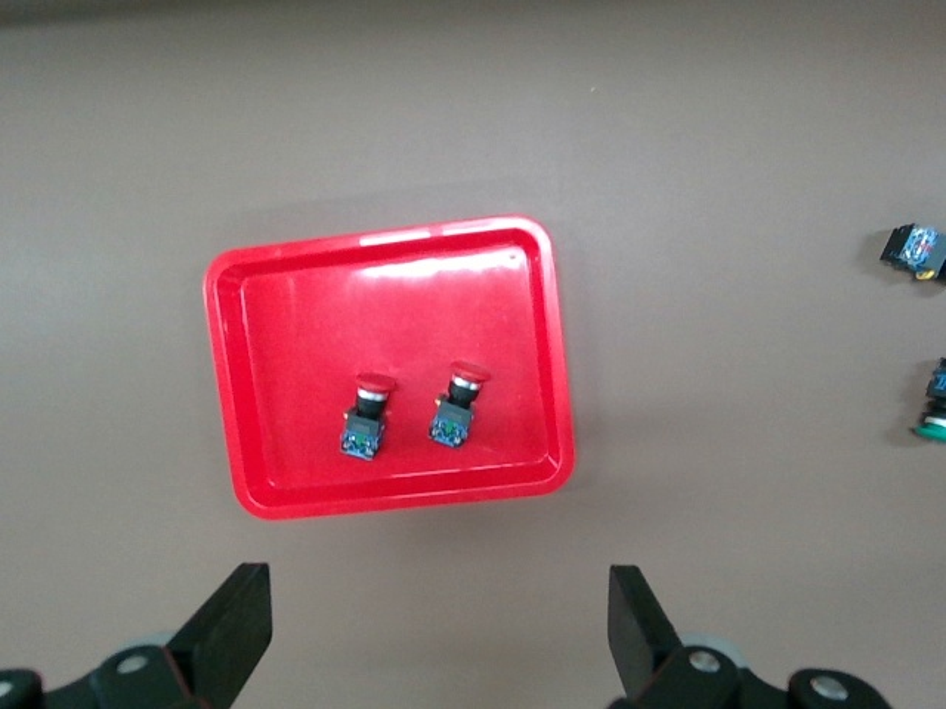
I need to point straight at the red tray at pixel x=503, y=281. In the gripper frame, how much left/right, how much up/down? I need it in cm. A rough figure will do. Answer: right by 3 / up by 10
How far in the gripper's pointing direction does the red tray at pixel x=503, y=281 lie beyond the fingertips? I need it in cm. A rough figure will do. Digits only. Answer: 40
